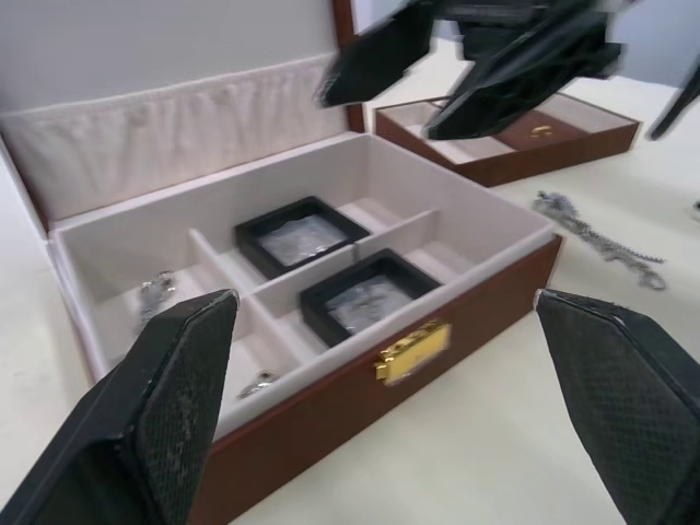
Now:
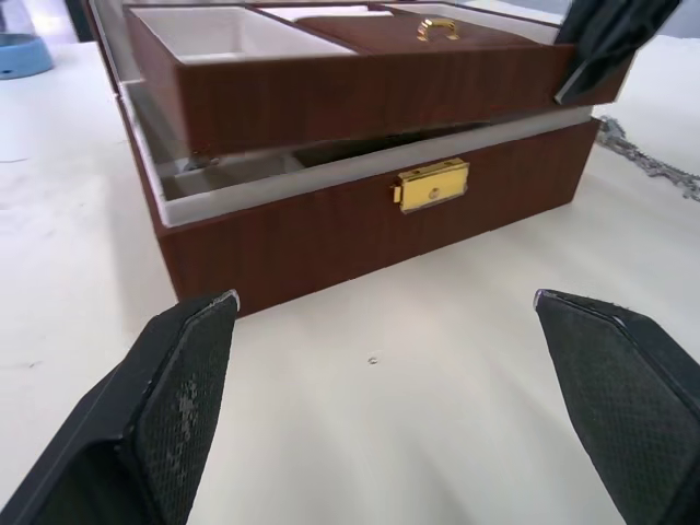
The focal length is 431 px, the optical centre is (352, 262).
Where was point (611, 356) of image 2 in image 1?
on the gripper
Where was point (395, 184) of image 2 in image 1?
[377, 362]
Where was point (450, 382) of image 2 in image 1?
out of view
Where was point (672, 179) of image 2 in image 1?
[626, 263]
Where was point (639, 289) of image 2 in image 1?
hidden
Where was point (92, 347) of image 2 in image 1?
out of view
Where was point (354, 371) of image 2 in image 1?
out of view
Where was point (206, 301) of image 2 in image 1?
on the gripper
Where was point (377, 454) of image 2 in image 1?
out of view
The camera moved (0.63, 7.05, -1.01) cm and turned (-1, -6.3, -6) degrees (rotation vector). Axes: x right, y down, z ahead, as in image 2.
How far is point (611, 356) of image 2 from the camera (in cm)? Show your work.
In image 1: it moves with the camera, so can't triangulate
Estimated depth ≈ 7.3 cm
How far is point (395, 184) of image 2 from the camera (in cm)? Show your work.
In image 1: (377, 362)
Lens distortion: small
Corrected for the turn = (377, 362) rotated by (1, 6.3, 6) degrees = (414, 360)
Parallax in y = 360 - 184 = 176 px
Pixels from centre = 360 - 262 = 98 px
Depth = (focal length · move down - pixels from centre · move ahead) / parallax = (431 · 7.05 - 98 · (-1.01)) / 176 = (3038.55 - (-98.98)) / 176 = 3137.53 / 176 = 17.8 cm
